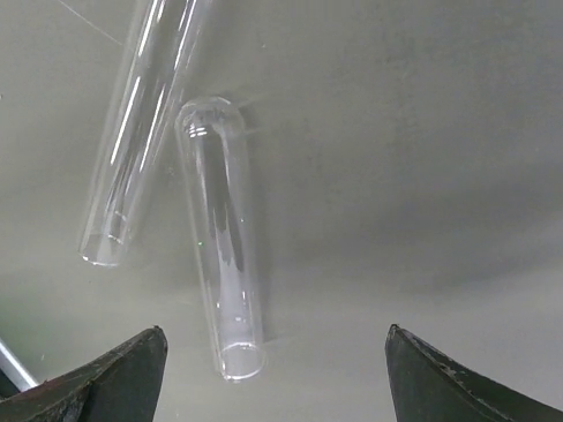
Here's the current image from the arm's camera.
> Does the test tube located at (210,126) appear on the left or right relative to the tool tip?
Left
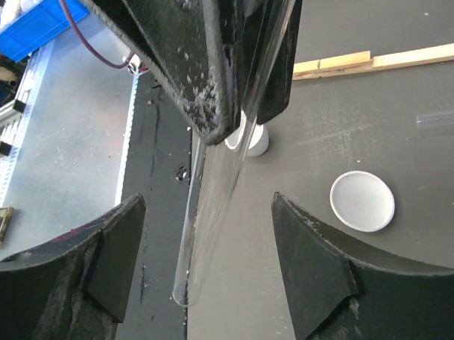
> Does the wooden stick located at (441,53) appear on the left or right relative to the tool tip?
Right
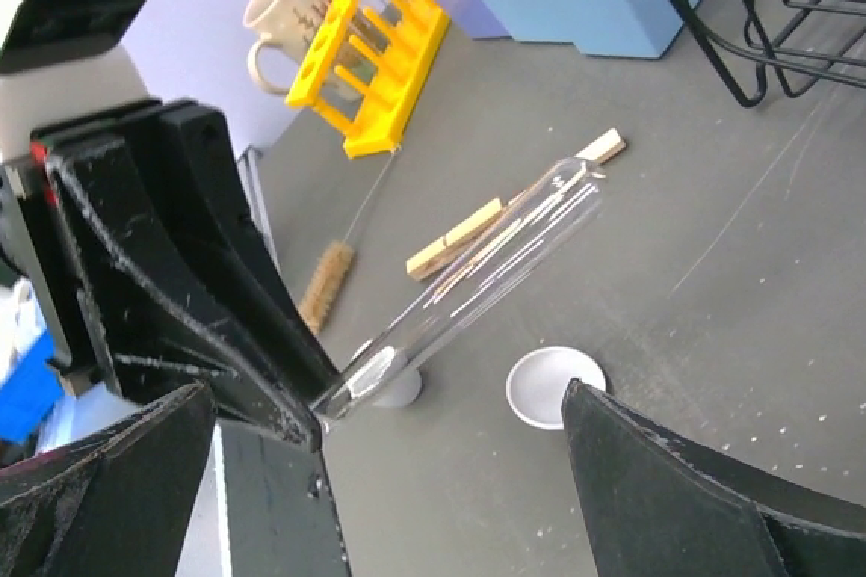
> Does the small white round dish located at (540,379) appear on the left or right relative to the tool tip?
Right
